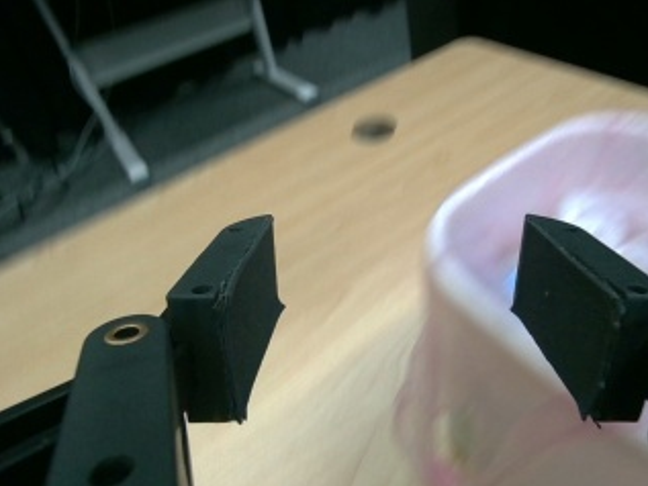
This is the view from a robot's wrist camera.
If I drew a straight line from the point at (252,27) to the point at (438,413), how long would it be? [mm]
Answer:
2242 mm
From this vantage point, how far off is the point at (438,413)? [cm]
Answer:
26.0 cm
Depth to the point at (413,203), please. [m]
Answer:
0.396 m
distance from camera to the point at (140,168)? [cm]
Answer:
173.8 cm
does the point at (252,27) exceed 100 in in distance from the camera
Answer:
no
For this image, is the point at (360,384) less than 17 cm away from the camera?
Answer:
no
